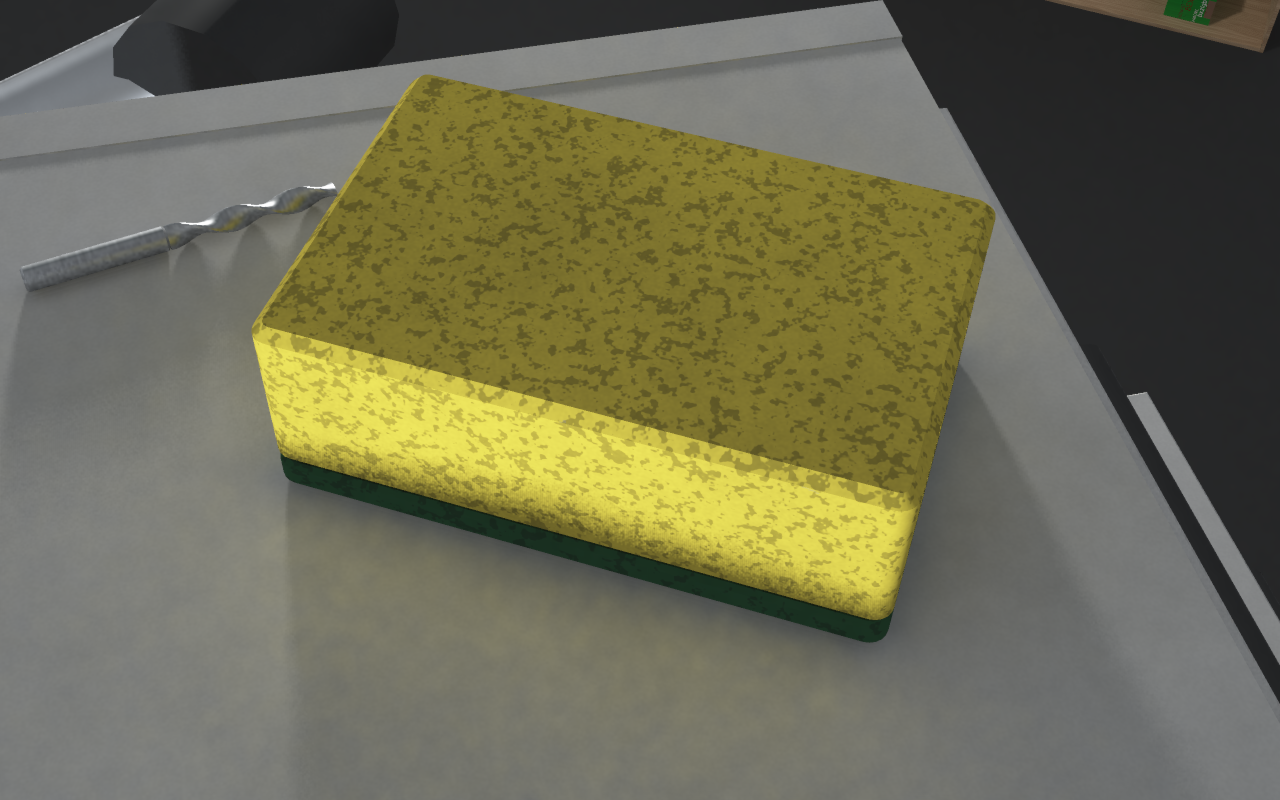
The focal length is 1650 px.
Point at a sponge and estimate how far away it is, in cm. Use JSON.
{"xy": [629, 349], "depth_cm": 26.7}
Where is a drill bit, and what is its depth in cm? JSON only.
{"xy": [164, 238], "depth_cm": 33.1}
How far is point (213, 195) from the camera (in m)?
0.35
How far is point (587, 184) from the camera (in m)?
0.29
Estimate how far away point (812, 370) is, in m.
0.27
